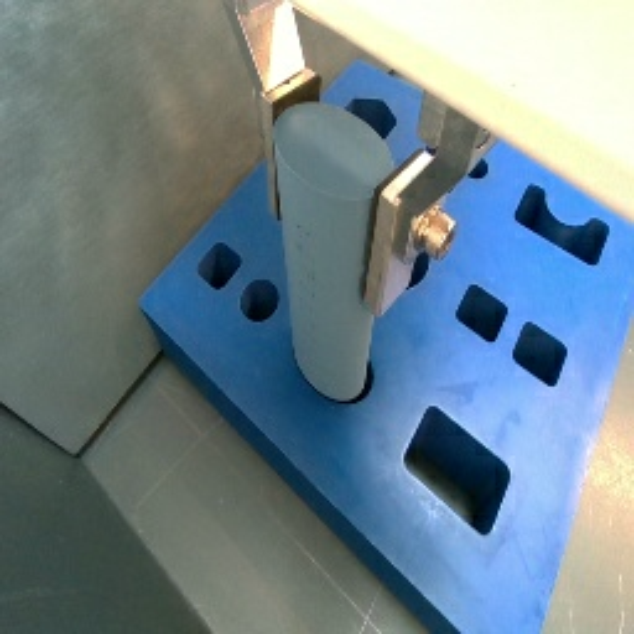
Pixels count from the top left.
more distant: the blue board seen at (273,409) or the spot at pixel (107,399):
spot at pixel (107,399)
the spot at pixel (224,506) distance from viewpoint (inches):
8.8
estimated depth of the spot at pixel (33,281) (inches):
8.7
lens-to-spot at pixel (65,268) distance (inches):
9.1
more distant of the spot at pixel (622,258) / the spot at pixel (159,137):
spot at pixel (159,137)
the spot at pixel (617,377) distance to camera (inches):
9.8
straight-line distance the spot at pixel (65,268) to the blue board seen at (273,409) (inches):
5.7
